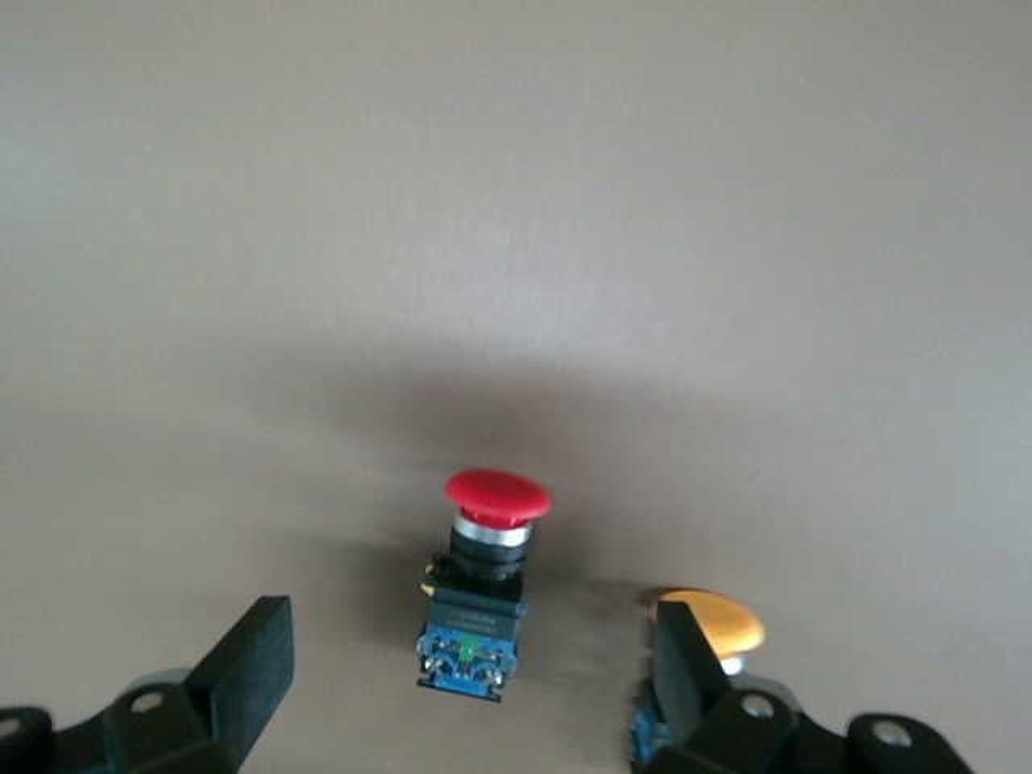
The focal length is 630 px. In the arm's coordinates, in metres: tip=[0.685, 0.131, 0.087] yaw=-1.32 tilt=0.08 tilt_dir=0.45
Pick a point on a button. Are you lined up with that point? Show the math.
Button: at (486, 600)
Where the gripper would land: (490, 550)
Error right in the image ≈ -0.003 m
Error up in the image ≈ -0.019 m
Image right, in the arm's axes = (cos(yaw), sin(yaw)) = (cos(-1.32), sin(-1.32)) = (0.248, -0.969)
Image up, in the arm's axes = (-sin(yaw), cos(yaw)) = (0.969, 0.248)
Move = error right × image right + error up × image up = -0.003 × (0.248, -0.969) + (-0.019) × (0.969, 0.248) = (-0.019, -0.002) m
Goal = tip + move = (0.685, 0.131) + (-0.019, -0.002) = (0.666, 0.129) m
Distance to move = √((-0.019)² + (-0.002)²) = 0.019 m
Lined up (within 0.02 m)? 0.019 < 0.02, so yes
